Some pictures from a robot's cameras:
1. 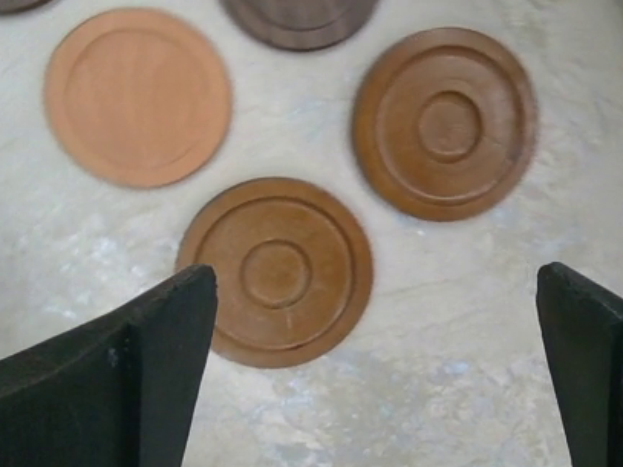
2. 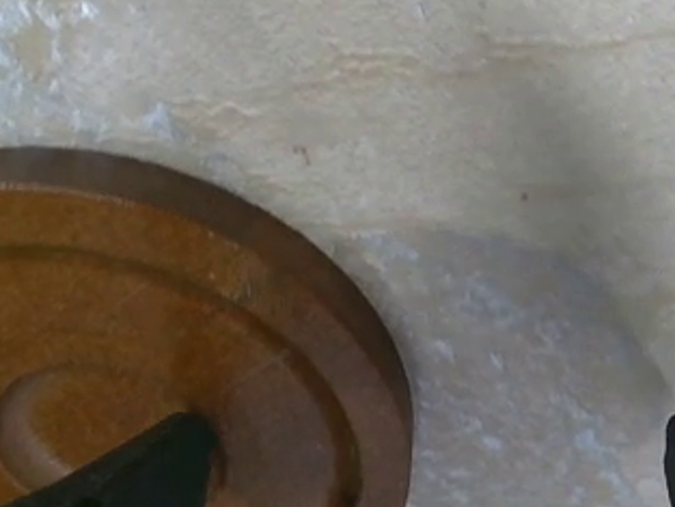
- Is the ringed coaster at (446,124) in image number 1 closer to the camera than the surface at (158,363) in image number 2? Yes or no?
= No
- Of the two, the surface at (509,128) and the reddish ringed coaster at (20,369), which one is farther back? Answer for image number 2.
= reddish ringed coaster at (20,369)
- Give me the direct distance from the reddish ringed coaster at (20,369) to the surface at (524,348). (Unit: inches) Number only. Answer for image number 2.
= 3.3
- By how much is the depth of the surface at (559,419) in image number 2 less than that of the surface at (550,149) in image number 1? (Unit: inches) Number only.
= 7.9
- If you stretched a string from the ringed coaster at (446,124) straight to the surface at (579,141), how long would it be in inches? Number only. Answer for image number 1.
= 3.5
